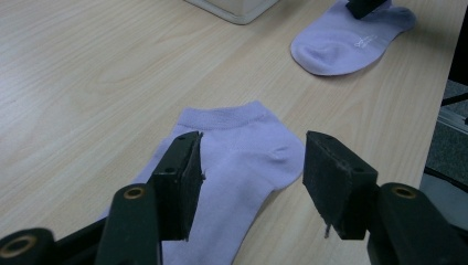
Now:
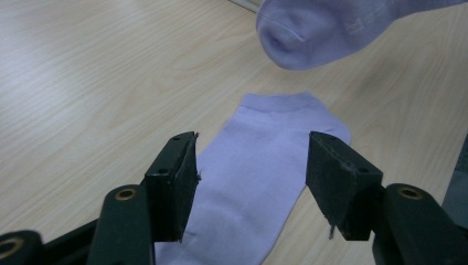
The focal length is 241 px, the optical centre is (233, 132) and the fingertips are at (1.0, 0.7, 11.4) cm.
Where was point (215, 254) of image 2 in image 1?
out of view
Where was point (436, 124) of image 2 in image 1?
[401, 129]
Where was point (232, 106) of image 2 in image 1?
[168, 125]
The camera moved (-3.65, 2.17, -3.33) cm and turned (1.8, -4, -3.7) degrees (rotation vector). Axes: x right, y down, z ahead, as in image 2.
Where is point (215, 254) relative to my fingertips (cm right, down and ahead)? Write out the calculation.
Same point in image 1: out of view, so can't triangulate
Depth by eye ~ 15.3 cm
Right of the camera = (x - centre x) * depth / focal length = (215 - 233) * 15.3 / 241 = -1.1 cm
Down from the camera = (y - centre y) * depth / focal length = (254 - 132) * 15.3 / 241 = 7.7 cm
From the fingertips = (right, down, depth) - fingertips = (-1.1, 7.7, 15.3) - (1.0, 0.7, 11.4) = (-2.1, 7.0, 3.9) cm
Would closing now pinch that exact spot? no
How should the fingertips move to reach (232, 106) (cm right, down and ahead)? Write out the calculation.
Same point in image 1: (168, 125)
Lens distortion: small
Without the rotation = (168, 125) rotated by (-1.8, 4, 3.7) degrees = (186, 129)
Disparity in x = 186 - 232 = -46 px
Pixels from centre = 186 - 233 = -47 px
Depth = (focal length * move right - pixels from centre * move ahead) / disparity = (241 * (-3.65) - (-47) * (-3.33)) / (-46) = (-879.65 - 156.51) / (-46) = -1036.16 / (-46) = 22.5 cm
Right of the camera = (x - centre x) * depth / focal length = (232 - 233) * 22.5 / 241 = -0.1 cm
Down from the camera = (y - centre y) * depth / focal length = (106 - 132) * 22.5 / 241 = -2.4 cm
From the fingertips = (right, down, depth) - fingertips = (-0.1, -2.4, 22.5) - (1.0, 0.7, 11.4) = (-1.1, -3.1, 11.1) cm
Would closing now pinch that exact spot? no
